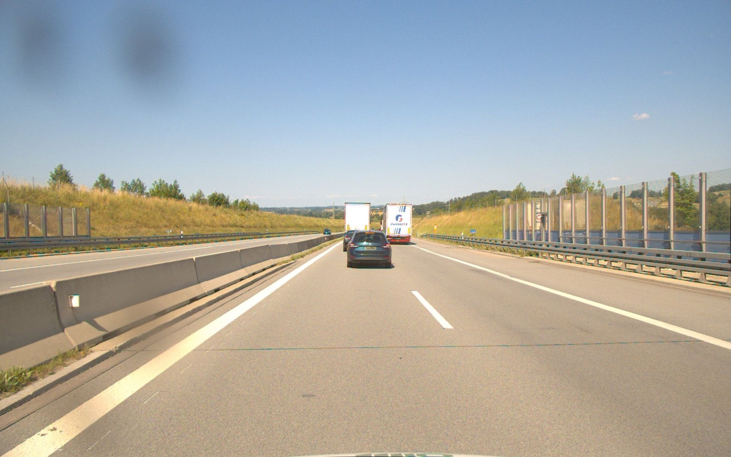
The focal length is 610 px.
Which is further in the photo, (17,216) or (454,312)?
(17,216)

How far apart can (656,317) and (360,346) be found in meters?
5.99

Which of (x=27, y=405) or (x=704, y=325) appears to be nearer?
(x=27, y=405)

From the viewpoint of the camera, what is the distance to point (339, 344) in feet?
26.6

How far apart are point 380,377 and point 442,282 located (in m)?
12.0

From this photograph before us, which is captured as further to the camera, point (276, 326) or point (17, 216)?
point (17, 216)

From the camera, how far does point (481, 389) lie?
5.97 m

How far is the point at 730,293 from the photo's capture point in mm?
15092

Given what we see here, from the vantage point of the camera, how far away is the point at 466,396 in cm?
570

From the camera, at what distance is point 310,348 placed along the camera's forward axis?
783 centimetres

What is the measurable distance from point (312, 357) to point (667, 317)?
6952 mm

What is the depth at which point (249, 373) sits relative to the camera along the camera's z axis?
254 inches

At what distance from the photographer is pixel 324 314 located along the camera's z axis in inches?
431

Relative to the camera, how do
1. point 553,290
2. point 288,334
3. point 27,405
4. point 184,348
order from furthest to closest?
point 553,290 → point 288,334 → point 184,348 → point 27,405

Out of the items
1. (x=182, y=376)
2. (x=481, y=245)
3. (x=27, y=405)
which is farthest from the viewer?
(x=481, y=245)

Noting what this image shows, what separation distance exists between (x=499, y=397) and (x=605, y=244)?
67.8ft

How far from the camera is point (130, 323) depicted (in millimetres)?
8626

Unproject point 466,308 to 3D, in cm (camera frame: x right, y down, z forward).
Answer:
(188, 157, 1212)

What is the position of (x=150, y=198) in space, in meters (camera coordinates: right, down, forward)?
(-26.10, -2.94, 72.62)

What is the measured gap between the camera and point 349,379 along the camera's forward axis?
6.23 m

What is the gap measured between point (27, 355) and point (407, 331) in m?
5.07

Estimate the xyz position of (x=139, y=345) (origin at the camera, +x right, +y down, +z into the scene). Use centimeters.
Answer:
(-296, 147, 784)

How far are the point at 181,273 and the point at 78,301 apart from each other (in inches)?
178
